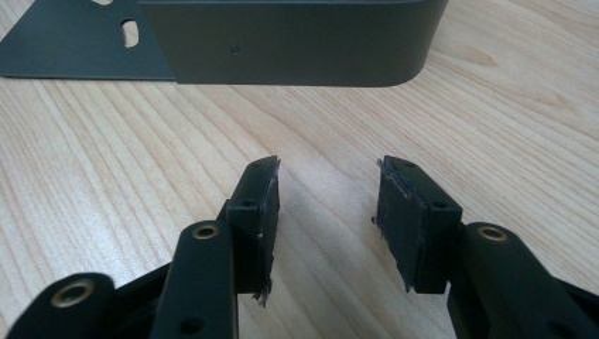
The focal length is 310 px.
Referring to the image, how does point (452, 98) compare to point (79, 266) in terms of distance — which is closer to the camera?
point (79, 266)

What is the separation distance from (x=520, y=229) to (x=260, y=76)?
11.9 centimetres

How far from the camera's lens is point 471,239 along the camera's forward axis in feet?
0.211

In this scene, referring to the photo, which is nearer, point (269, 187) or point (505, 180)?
point (269, 187)

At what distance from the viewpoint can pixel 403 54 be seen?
129mm

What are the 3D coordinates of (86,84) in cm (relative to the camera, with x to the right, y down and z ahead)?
(-10.3, -4.2, 14.9)

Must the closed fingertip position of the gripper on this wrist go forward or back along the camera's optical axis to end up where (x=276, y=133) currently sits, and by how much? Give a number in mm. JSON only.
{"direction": "forward", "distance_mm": 18}

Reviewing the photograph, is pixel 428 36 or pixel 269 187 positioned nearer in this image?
pixel 269 187

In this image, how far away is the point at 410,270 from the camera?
75 mm

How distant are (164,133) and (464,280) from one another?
12.1 cm

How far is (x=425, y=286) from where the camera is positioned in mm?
73

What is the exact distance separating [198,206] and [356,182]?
0.060m

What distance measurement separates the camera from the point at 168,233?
0.360 ft

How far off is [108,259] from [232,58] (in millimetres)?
91

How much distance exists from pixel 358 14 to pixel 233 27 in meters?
0.047

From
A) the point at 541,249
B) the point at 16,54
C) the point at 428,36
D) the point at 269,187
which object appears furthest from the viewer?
the point at 16,54

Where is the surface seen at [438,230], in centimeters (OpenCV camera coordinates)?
(3.1, 1.4, 6.8)

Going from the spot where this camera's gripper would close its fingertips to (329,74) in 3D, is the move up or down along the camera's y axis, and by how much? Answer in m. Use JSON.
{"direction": "up", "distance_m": 0.049}

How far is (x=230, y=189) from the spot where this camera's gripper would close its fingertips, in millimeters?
35

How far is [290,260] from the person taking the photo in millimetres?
104

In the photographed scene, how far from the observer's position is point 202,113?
13.7cm

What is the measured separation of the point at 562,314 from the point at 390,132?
90mm

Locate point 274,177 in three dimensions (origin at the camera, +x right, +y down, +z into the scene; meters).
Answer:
(-0.007, 0.002, 0.085)

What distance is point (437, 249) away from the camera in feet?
0.229

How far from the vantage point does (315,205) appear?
0.114 m

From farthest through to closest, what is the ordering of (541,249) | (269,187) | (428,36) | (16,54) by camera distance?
(16,54)
(428,36)
(541,249)
(269,187)

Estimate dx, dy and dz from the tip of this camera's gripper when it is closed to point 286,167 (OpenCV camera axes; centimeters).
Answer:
(-1.4, -0.7, 1.0)
